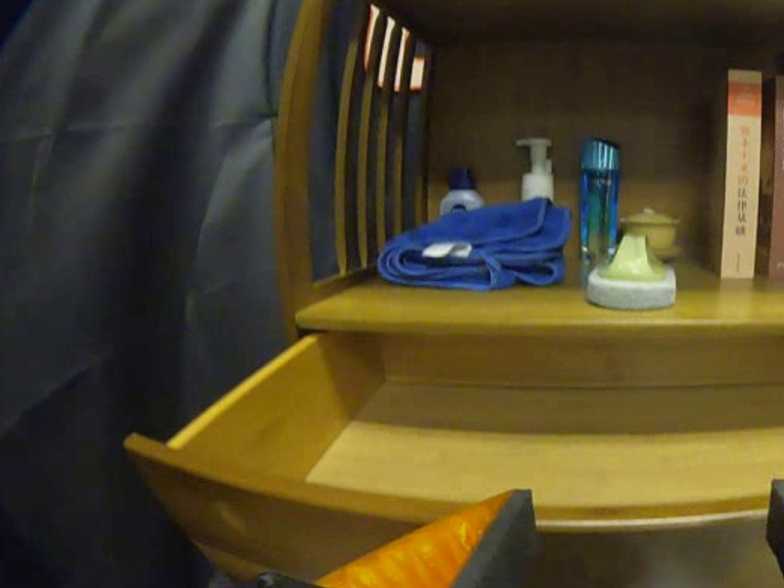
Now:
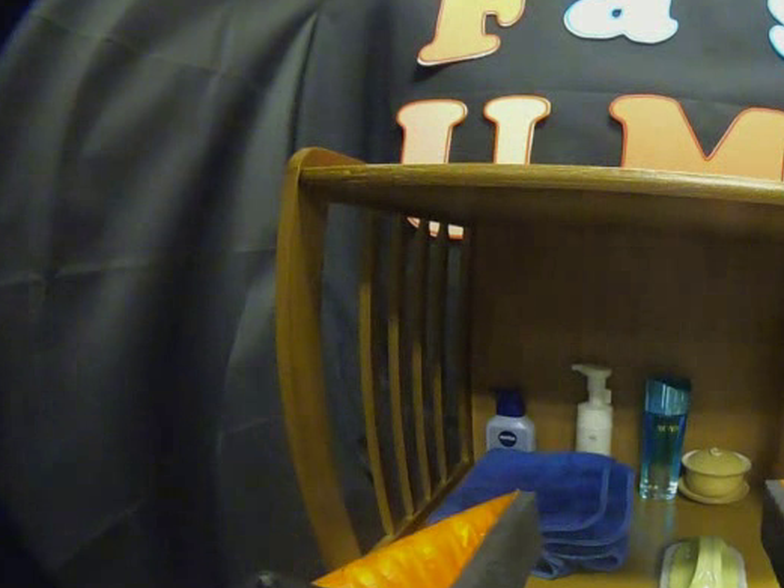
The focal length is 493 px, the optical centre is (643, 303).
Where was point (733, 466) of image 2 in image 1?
[664, 219]
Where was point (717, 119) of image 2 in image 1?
out of view
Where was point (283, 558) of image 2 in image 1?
hidden
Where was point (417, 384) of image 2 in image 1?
[383, 140]
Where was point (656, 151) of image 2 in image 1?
hidden
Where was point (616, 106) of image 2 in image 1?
out of view
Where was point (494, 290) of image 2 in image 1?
[450, 93]
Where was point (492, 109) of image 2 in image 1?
out of view
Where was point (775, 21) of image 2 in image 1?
out of view
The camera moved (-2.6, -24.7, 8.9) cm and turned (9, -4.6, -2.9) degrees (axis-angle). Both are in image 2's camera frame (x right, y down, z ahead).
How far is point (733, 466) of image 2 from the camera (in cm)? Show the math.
Same point in image 1: (664, 219)
Lens distortion: too large to triangulate
Depth ≈ 55.6 cm
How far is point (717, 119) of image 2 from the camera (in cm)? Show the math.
Same point in image 1: out of view, so can't triangulate
Depth ≈ 84.5 cm
